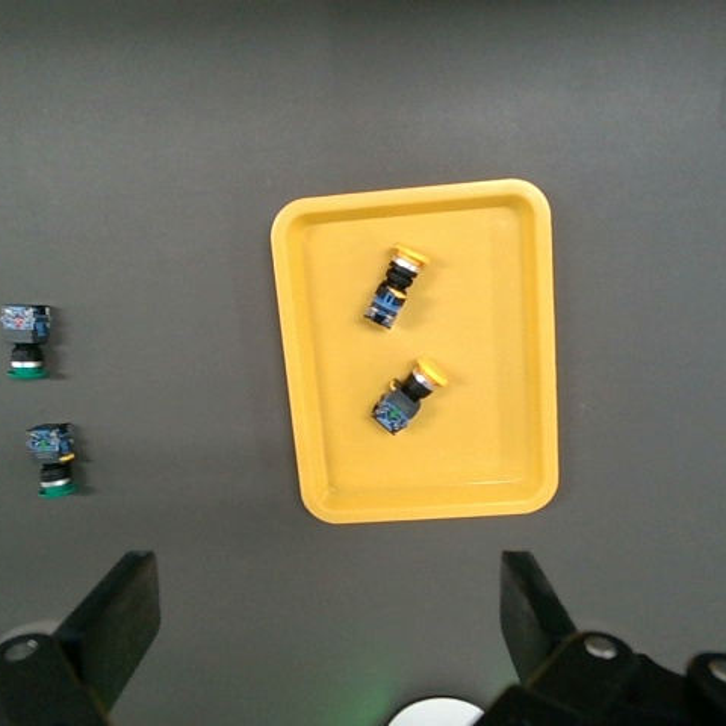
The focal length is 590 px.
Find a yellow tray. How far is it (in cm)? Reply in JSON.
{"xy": [475, 454], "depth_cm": 61.8}
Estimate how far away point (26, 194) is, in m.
0.60
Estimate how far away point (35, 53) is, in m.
0.58
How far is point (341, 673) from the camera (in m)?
0.69
